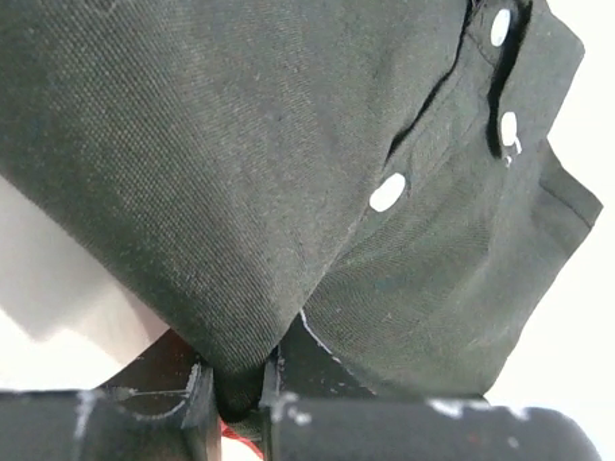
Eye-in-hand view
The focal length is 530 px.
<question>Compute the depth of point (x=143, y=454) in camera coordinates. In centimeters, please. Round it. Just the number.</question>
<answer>4</answer>
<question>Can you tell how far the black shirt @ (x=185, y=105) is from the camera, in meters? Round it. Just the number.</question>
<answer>0.08</answer>
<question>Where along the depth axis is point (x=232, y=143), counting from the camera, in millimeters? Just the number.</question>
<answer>95</answer>
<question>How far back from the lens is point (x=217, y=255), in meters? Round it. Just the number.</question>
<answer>0.09</answer>
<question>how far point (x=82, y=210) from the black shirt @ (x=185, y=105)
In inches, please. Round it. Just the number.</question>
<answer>1</answer>
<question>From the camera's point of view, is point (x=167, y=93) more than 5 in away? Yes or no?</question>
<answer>no</answer>
